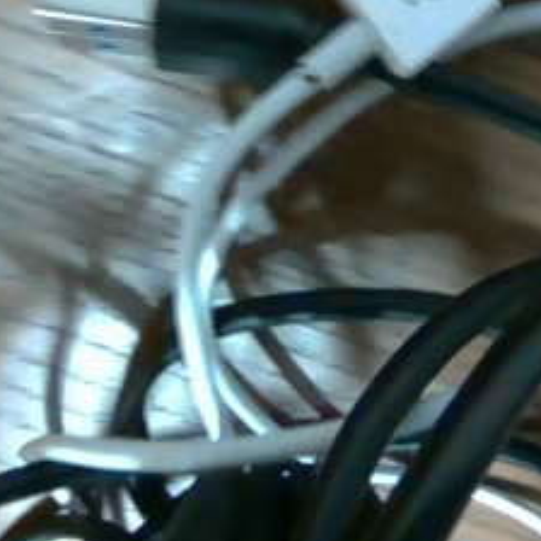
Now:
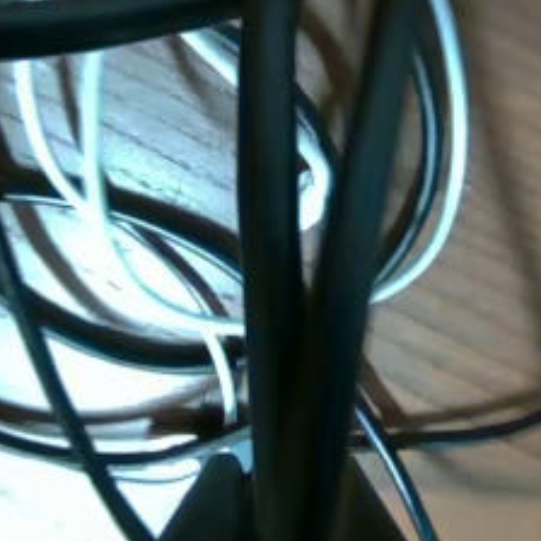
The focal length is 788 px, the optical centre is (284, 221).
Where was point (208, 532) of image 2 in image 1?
on the gripper
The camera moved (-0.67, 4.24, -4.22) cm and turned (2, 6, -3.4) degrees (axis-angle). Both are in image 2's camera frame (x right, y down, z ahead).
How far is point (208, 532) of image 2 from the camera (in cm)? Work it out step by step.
Match in image 1: it moves with the camera, so can't triangulate
Depth by eye ≈ 7.2 cm
